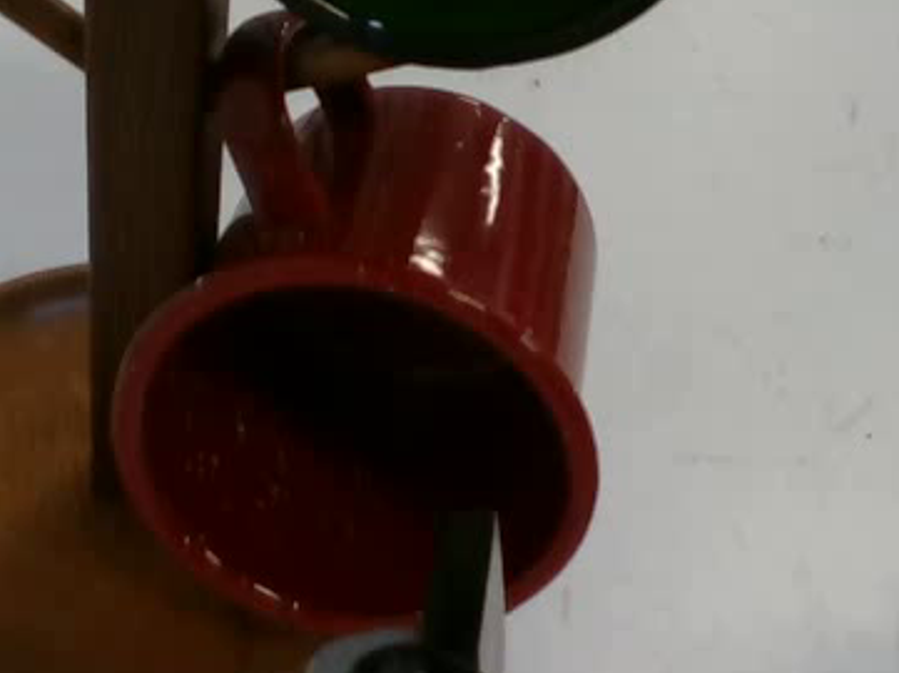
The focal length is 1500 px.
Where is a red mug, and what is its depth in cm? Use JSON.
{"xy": [367, 377], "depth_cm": 39.4}
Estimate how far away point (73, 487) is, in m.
0.381
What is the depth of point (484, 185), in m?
0.322
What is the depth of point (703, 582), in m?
0.411
